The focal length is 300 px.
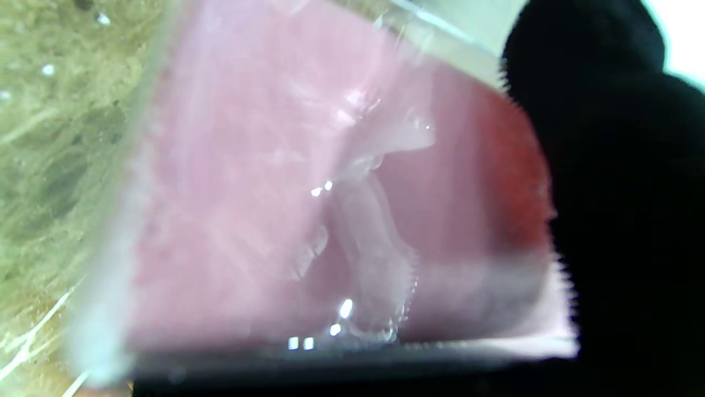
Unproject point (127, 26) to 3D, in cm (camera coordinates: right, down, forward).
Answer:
(-8.0, -6.4, 11.1)

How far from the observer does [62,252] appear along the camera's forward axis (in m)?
0.162

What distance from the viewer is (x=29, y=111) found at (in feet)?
0.323

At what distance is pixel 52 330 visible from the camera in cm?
20.6

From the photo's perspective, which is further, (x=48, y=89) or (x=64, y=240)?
(x=64, y=240)

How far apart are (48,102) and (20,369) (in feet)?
0.700

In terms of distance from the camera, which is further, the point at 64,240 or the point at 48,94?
the point at 64,240

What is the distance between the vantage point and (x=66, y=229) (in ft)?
0.499

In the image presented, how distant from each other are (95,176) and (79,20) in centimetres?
8.0

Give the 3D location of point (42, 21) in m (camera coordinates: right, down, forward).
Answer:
(-0.087, -0.051, 0.085)

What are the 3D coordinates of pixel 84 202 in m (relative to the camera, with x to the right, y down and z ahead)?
(-0.121, 0.003, 0.140)

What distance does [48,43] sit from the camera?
0.091 meters

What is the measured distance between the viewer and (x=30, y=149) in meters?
0.107

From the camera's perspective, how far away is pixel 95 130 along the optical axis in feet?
0.424

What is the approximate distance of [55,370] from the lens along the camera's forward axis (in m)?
0.257

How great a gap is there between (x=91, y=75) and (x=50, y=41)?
21 mm

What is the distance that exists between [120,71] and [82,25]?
26 millimetres

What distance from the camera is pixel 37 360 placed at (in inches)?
8.50

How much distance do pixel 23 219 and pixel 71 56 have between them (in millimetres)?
76

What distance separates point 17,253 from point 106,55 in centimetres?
10.0
